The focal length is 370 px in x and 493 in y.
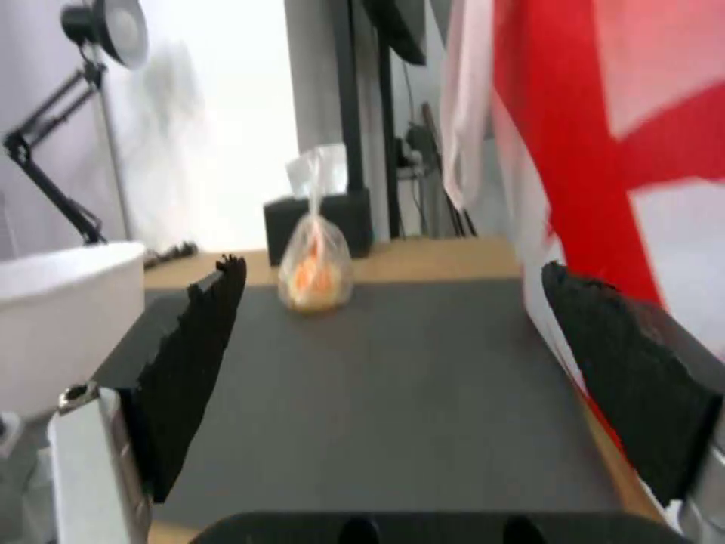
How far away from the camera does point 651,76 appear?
0.14 metres

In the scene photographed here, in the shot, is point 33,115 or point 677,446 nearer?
point 677,446

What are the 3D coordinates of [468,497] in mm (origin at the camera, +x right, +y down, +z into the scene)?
(63, 103, 220)

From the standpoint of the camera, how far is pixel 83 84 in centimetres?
90.5

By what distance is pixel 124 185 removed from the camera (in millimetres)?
998

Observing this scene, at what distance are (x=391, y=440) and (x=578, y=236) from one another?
0.534ft

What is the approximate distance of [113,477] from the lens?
6.1cm

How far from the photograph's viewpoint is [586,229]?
0.608 feet

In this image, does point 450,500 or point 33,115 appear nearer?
point 450,500

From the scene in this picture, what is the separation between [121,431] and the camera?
7.3 cm

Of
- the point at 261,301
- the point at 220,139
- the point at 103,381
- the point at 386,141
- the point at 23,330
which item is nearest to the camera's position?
the point at 103,381

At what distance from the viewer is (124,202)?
3.299 feet

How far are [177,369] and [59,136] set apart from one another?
47.61 inches

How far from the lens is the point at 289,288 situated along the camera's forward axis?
1.588ft

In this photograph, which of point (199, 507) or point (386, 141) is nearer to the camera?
point (199, 507)

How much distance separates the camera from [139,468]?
78 mm

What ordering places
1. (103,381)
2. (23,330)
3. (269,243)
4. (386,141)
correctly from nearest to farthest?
1. (103,381)
2. (23,330)
3. (269,243)
4. (386,141)

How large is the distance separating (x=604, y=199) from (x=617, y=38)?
0.170 feet

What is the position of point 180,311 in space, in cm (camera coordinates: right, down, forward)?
(-4.7, 0.8, 9.3)

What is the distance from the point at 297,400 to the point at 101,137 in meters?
0.94

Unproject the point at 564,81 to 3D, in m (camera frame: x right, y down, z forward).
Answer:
(0.098, -0.070, 0.178)

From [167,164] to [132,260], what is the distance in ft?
2.15

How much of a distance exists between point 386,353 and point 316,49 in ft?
2.54
